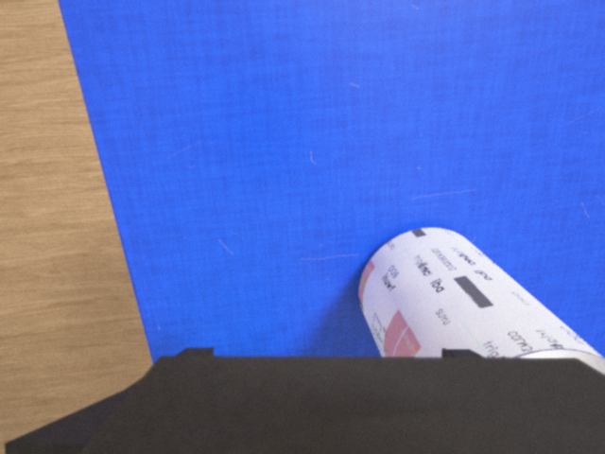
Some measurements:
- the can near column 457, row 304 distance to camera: 16.1 cm
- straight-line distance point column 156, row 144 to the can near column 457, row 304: 15.2 cm
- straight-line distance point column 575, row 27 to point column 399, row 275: 14.6 cm
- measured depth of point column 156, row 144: 19.5 cm
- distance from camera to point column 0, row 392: 134.2 cm
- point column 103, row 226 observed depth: 116.4 cm
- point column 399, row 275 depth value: 19.7 cm
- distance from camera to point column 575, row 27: 19.6 cm
